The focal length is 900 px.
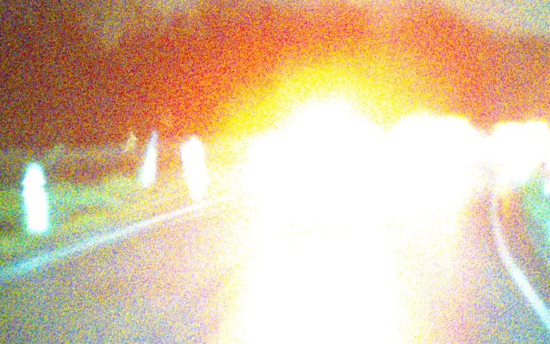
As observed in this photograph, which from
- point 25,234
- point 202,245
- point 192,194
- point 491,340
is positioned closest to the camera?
point 491,340

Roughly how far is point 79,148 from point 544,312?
1004 inches

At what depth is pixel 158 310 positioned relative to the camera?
7403 millimetres

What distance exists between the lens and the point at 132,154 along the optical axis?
1316 inches

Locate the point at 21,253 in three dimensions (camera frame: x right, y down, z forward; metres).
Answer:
(-2.89, 0.88, 10.71)

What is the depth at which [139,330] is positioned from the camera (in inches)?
266

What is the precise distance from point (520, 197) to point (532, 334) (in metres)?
11.3

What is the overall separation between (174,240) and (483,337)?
19.7 ft

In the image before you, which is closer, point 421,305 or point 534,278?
point 421,305

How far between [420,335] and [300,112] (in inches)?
219

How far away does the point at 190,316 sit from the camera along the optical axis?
714 cm

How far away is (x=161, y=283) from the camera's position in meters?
8.64

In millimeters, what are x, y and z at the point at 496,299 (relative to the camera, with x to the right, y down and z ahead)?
(1931, 1062, 7799)

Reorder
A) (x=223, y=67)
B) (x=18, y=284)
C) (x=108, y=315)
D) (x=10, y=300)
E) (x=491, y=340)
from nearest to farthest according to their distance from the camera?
1. (x=491, y=340)
2. (x=108, y=315)
3. (x=10, y=300)
4. (x=18, y=284)
5. (x=223, y=67)

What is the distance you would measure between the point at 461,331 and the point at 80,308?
122 inches

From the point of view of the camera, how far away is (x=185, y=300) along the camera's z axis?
7628 mm

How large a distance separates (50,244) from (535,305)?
6.38 metres

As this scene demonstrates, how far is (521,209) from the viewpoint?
1550 centimetres

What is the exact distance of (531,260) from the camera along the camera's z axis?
10043mm

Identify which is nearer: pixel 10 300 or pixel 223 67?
pixel 10 300

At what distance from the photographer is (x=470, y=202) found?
54.4 feet

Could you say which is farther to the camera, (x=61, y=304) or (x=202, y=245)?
(x=202, y=245)

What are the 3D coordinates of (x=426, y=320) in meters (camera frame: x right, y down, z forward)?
(1.19, 1.10, 7.05)
